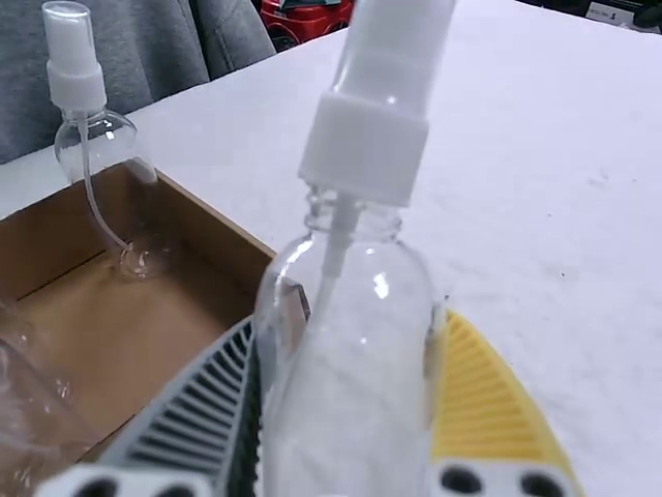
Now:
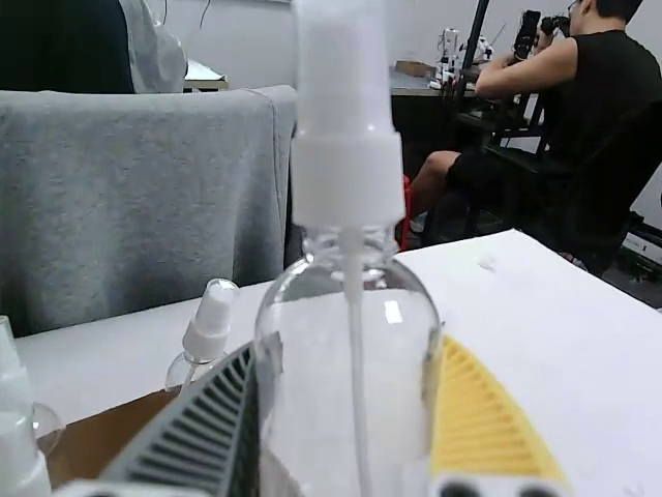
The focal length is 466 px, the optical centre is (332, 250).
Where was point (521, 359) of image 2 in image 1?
[466, 136]
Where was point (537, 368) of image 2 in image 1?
[482, 138]
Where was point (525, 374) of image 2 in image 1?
[471, 146]
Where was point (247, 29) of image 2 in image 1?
out of view
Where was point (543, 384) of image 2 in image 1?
[490, 150]
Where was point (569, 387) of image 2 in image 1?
[517, 146]
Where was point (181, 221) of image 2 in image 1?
hidden
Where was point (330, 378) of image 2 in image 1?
moved
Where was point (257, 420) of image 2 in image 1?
on the gripper
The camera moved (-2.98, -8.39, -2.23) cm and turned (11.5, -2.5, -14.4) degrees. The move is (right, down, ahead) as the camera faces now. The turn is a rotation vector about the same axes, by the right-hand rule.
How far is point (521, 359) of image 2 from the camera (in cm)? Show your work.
Same point in image 1: (466, 136)
Lens distortion: small
Corrected for the turn = (466, 136) rotated by (-11.5, 2.5, 14.4) degrees = (498, 269)
Disparity in y = 269 - 359 = -90 px
Pixels from centre = 269 - 250 = 19 px
Depth = (focal length · move down - pixels from centre · move ahead) / disparity = (466 · (-8.39) - 19 · (-2.23)) / (-90) = (-3909.74 - (-42.37)) / (-90) = -3867.37 / (-90) = 43.0 cm
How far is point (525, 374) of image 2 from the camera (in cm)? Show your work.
Same point in image 1: (471, 146)
Lens distortion: small
Corrected for the turn = (471, 146) rotated by (-11.5, 2.5, 14.4) degrees = (501, 279)
Disparity in y = 279 - 374 = -95 px
Pixels from centre = 279 - 250 = 29 px
Depth = (focal length · move down - pixels from centre · move ahead) / disparity = (466 · (-8.39) - 29 · (-2.23)) / (-95) = (-3909.74 - (-64.67)) / (-95) = -3845.07 / (-95) = 40.5 cm
